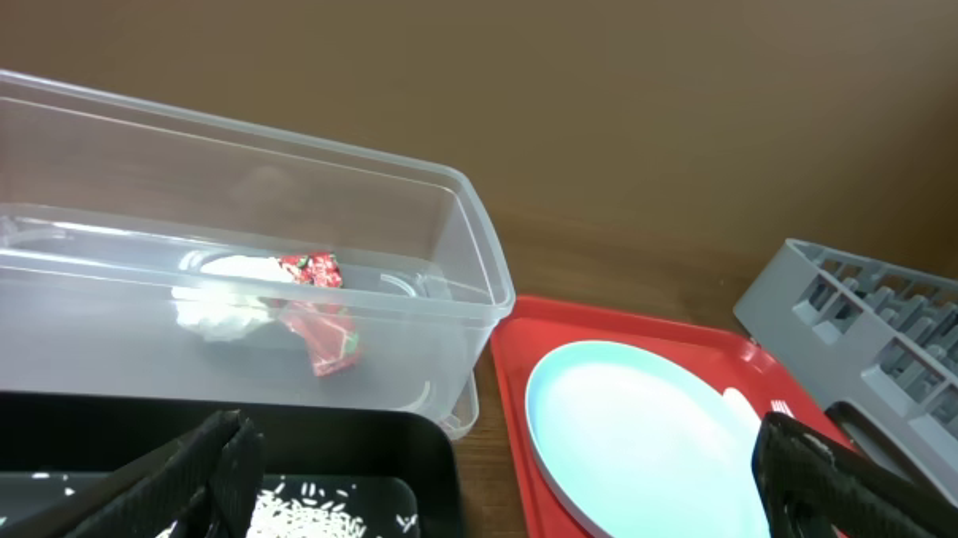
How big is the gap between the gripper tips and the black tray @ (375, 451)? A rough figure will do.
Close to 20 cm.
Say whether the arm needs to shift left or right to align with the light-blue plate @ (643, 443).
Right, no doubt.
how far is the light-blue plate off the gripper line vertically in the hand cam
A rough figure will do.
Roughly 20 cm down.
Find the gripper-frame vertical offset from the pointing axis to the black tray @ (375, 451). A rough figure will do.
Shift 14 cm down.
